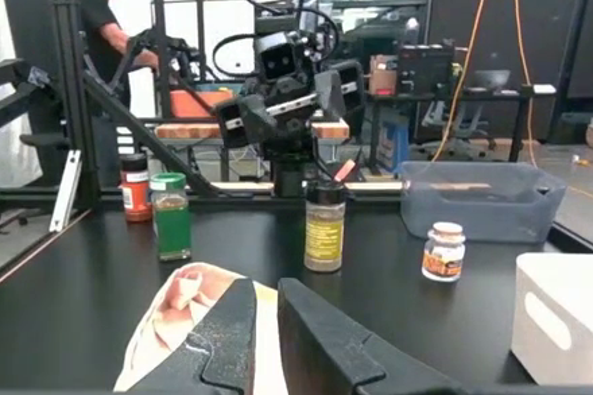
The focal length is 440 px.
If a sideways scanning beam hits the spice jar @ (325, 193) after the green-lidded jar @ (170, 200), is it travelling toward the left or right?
right
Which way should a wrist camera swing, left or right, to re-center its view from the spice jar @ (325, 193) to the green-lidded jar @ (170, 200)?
left
